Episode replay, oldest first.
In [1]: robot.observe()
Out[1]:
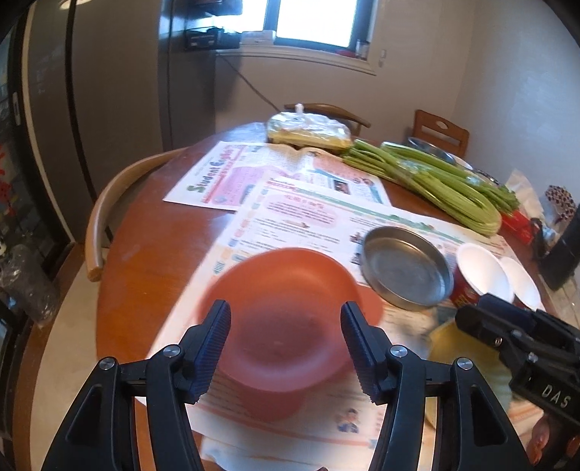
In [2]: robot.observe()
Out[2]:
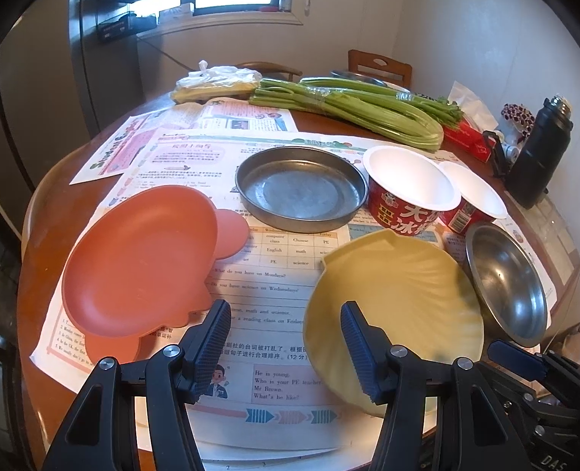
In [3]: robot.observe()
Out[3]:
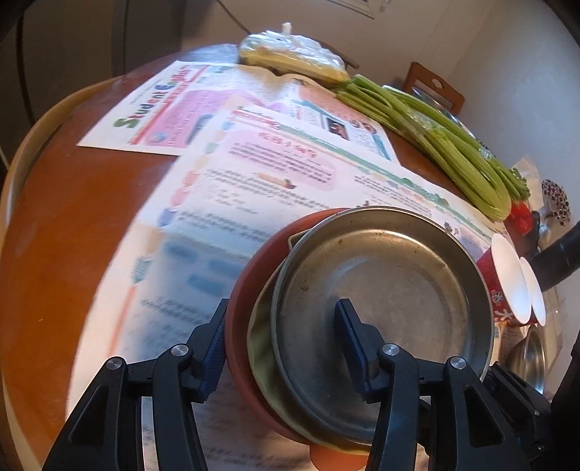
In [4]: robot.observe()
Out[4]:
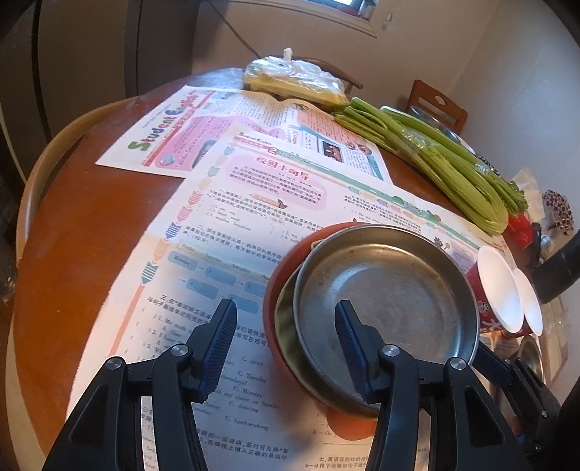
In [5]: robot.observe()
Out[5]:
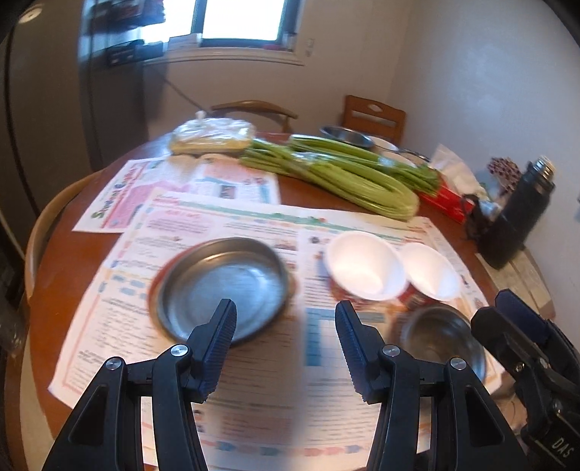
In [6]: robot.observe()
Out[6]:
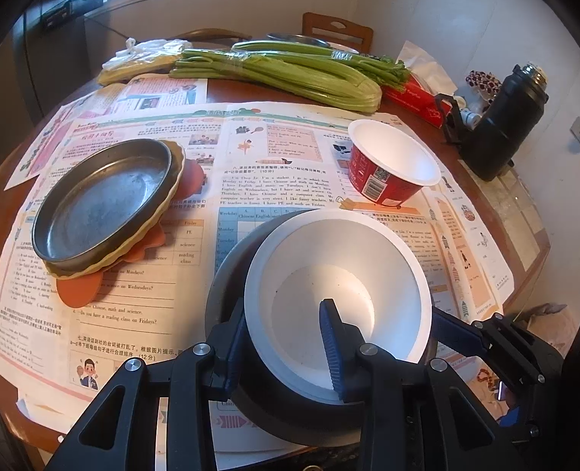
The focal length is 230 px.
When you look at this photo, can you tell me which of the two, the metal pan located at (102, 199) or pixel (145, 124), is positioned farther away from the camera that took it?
pixel (145, 124)
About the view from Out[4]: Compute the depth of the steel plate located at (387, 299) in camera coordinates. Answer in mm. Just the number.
155
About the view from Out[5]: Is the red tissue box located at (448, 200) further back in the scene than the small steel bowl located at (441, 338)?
yes
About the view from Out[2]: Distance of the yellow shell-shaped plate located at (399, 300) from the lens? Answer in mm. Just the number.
169
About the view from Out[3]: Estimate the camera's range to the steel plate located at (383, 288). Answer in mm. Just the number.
131
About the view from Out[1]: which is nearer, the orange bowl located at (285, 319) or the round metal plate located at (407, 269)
orange bowl
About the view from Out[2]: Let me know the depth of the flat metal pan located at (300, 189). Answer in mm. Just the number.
257
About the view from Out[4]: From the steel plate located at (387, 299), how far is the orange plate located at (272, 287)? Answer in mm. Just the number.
83
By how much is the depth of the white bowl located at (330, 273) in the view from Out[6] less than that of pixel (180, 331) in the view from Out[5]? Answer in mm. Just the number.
32
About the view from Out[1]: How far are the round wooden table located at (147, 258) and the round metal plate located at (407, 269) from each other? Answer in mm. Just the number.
333
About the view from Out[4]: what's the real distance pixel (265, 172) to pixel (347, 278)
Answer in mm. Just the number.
143
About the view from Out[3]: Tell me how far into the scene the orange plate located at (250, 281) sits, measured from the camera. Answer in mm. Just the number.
112
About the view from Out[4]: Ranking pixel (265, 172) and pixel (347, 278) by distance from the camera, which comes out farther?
pixel (265, 172)
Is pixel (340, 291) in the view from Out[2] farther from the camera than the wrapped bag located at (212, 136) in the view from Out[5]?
no
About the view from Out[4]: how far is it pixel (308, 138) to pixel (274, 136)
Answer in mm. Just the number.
53
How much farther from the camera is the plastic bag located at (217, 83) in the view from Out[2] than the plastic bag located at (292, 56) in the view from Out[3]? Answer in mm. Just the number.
112
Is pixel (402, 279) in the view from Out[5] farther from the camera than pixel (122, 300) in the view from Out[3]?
yes
